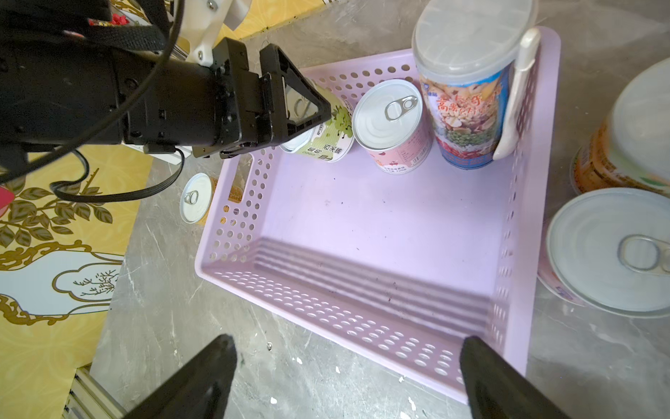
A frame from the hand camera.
Measured from the camera, the surface at 584,175 is 18.7 centimetres away.
In camera coordinates, the surface at 145,212 has a depth of 55.8 centimetres.
In this image, the surface at 347,132 is behind the surface at 511,74 by roughly 14.0 centimetres.
The camera's distance to the surface at 270,262 is greater than its distance to the surface at 614,293 by 21.3 centimetres.
The z-distance from the camera to the surface at 273,40 is 48.8 centimetres.
The segment joining the surface at 347,132 and the surface at 584,175 has a length of 21.6 centimetres.
